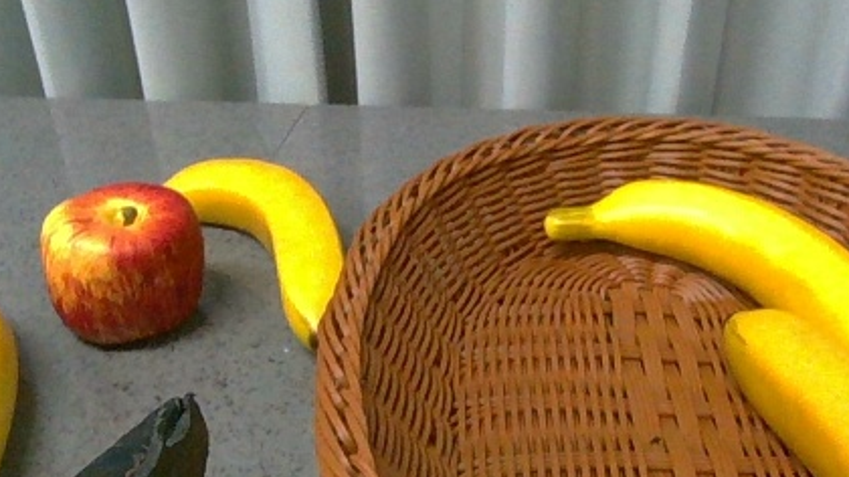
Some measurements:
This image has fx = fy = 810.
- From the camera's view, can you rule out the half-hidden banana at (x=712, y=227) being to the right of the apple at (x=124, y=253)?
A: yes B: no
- B: no
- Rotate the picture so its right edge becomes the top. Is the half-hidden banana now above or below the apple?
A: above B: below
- A: above
